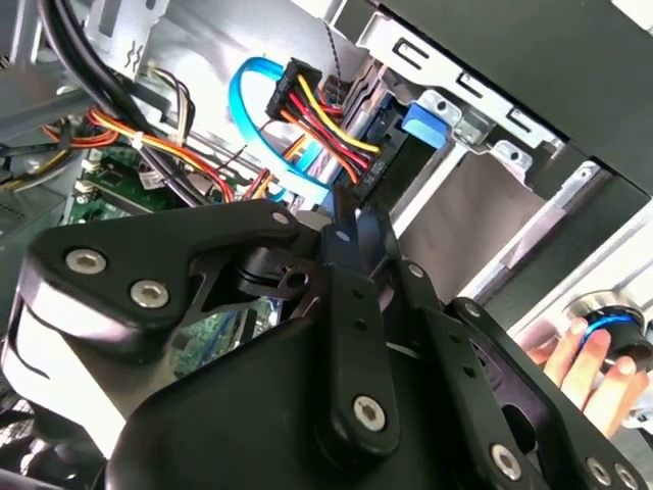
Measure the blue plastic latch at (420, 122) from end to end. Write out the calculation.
Physical size ≈ 1.7 cm
Opposite edges: (406, 114), (445, 137)
Size in pixels = √((445 - 406)² + (137 - 114)²) = 45 px
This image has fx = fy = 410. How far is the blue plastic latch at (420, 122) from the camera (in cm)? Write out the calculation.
Distance from the camera = focal length · physical size / size in pixels = 410 · 1.7 / 45 = 15.5 cm
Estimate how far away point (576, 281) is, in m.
0.372
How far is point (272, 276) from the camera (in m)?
0.111
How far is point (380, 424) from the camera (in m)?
0.064
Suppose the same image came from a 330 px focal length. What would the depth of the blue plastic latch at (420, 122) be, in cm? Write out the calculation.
Distance from the camera = focal length · physical size / size in pixels = 330 · 1.7 / 45 = 12.5 cm
